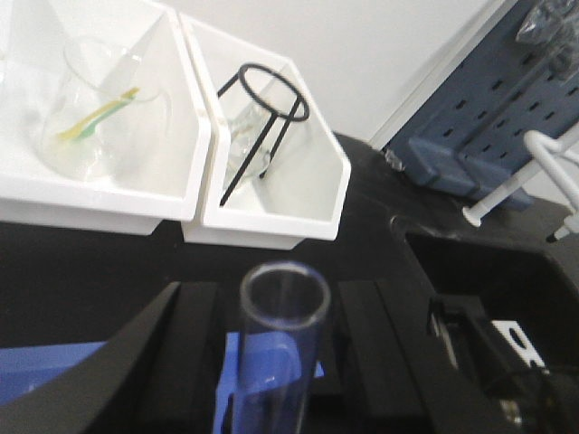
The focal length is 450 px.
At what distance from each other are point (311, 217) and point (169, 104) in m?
0.181

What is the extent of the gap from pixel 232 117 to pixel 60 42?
18.7cm

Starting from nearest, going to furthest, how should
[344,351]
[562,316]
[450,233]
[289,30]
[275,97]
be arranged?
[344,351] → [275,97] → [289,30] → [450,233] → [562,316]

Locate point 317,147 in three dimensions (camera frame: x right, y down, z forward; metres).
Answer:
(0.044, -0.058, 0.473)

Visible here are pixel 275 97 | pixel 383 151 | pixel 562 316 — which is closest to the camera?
pixel 275 97

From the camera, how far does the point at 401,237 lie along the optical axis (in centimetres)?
64.6

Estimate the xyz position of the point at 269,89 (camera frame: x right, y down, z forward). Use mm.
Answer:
(-8, -138, 544)

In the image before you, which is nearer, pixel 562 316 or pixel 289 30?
pixel 289 30

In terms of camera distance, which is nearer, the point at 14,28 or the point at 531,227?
the point at 14,28

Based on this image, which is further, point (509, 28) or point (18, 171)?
point (509, 28)

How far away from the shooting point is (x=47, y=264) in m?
0.328

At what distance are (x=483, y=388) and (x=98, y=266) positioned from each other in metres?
0.276

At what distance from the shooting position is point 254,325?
0.319 feet

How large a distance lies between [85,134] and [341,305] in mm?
336

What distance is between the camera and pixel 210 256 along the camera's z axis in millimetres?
420

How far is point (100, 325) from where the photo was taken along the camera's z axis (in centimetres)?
31.8

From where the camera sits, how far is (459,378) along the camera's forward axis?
7.8cm

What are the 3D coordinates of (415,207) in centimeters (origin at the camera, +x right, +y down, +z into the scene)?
(23.0, 0.8, 73.7)

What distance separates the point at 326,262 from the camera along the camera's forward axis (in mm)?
509

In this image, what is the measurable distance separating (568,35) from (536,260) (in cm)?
46.8

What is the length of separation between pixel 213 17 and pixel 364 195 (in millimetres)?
325

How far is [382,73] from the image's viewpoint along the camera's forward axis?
2.285 feet

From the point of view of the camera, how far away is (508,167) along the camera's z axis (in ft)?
3.177
